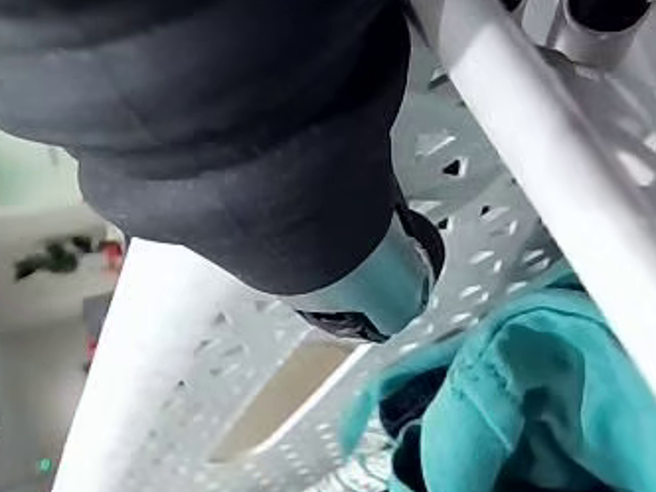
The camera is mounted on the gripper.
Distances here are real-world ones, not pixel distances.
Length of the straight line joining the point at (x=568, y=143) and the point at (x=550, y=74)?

0.4 inches.

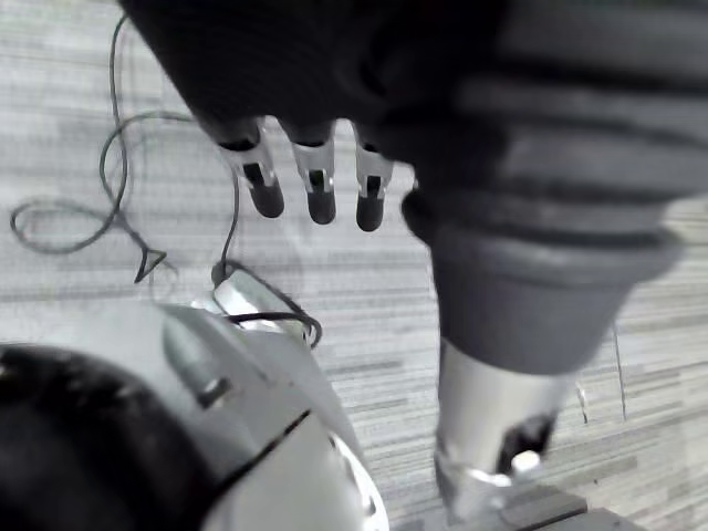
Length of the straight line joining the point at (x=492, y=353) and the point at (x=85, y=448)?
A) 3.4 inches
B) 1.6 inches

A

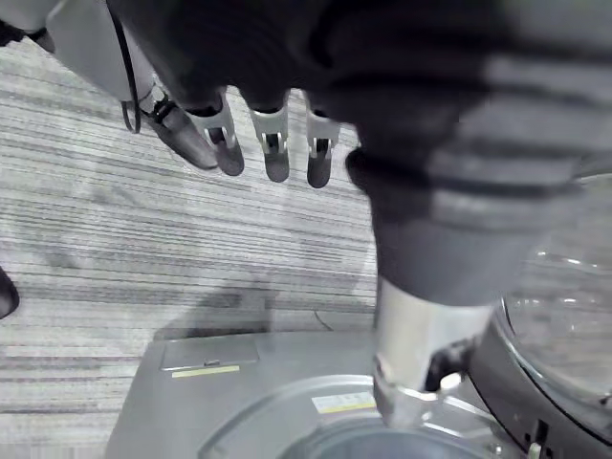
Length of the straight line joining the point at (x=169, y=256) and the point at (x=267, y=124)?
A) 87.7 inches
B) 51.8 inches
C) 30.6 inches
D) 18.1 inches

D

